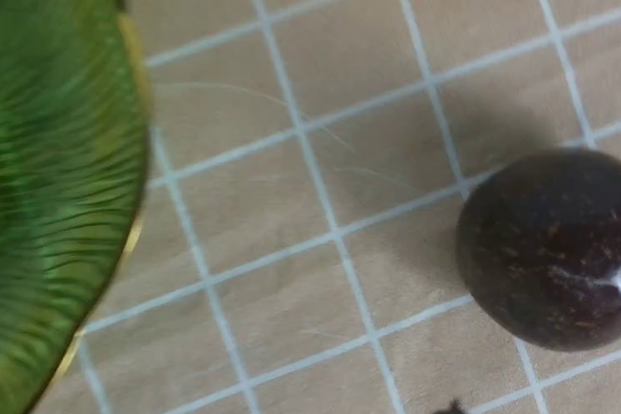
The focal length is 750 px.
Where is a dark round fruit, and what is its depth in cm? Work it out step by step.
Position in the image: (564, 248)
Edge pixels: (528, 342), (597, 151)
Apparent size = √((597 - 528)² + (342 - 151)²) = 203 px
Physical size ≈ 6.4 cm
Depth = focal length · physical size / apparent size = 750 · 6.4 / 203 = 23.6 cm
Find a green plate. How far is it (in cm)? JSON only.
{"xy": [31, 181], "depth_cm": 27.1}
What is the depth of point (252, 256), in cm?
28.7
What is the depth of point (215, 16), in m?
0.286
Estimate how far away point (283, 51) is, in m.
0.288
